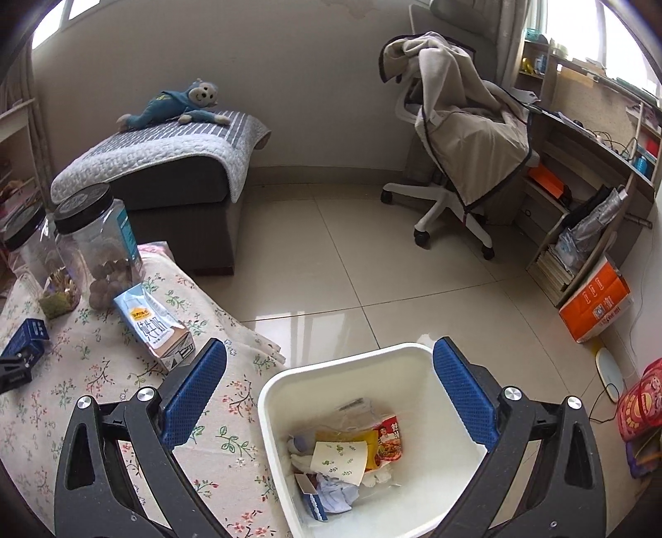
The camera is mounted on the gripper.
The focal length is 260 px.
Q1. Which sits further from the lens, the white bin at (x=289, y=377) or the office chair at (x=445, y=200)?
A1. office chair

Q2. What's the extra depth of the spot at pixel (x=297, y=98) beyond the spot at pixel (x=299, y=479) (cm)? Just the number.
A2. 57.8

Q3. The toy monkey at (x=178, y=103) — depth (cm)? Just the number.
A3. 57.3

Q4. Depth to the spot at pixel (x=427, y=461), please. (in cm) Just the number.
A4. 28.9

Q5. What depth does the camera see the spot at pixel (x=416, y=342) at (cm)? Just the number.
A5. 62.3

